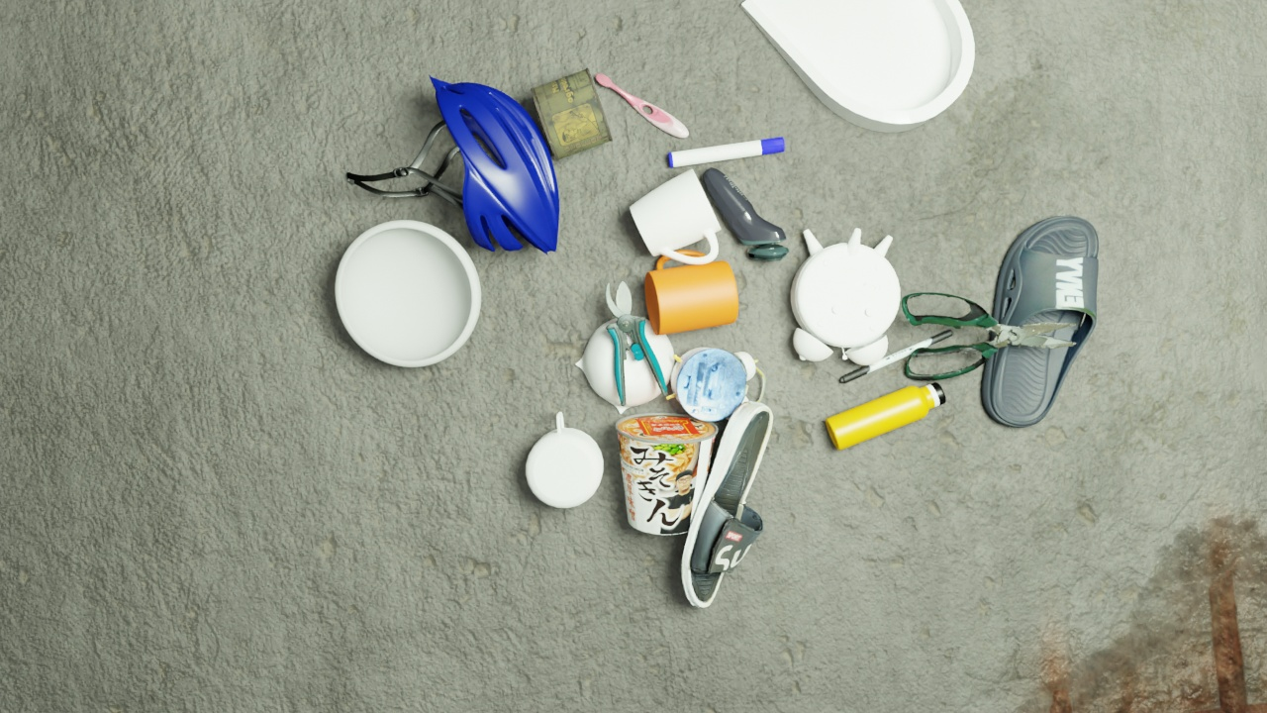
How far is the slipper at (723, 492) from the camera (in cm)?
110.0
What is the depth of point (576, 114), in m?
1.05
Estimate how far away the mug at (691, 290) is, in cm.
110.4
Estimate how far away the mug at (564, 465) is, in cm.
112.1
